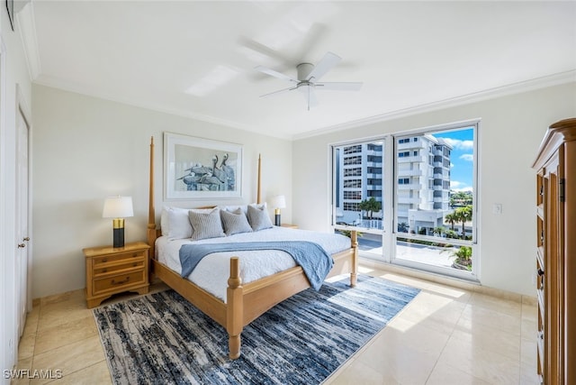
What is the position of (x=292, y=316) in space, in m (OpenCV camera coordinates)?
(0.05, 1.31, 2.63)

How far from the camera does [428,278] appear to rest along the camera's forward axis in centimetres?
366

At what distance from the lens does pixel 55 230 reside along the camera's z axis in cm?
284

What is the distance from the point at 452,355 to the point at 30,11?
13.6ft

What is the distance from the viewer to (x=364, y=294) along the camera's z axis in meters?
3.15

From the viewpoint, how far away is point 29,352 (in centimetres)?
199

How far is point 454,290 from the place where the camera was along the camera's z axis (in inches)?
130

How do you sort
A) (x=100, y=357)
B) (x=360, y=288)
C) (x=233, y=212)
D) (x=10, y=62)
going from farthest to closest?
(x=233, y=212)
(x=360, y=288)
(x=100, y=357)
(x=10, y=62)

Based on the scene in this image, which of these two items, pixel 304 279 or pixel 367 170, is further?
pixel 367 170

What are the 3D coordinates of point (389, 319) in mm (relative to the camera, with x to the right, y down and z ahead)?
(1045, 1310, 2551)

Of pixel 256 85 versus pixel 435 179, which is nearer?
pixel 256 85

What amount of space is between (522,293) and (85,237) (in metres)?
5.33

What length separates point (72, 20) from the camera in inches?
74.2

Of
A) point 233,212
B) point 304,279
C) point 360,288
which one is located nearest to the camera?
point 304,279

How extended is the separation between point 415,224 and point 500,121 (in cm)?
174

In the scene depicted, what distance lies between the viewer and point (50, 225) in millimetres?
2816

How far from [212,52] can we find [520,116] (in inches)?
140

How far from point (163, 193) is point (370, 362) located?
3.33m

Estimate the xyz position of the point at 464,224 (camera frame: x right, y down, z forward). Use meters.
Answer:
(2.49, 0.46, 3.48)

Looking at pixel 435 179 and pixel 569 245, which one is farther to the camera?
pixel 435 179

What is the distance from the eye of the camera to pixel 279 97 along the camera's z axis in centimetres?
332

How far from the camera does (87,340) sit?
85.4 inches

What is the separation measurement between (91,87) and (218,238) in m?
2.42
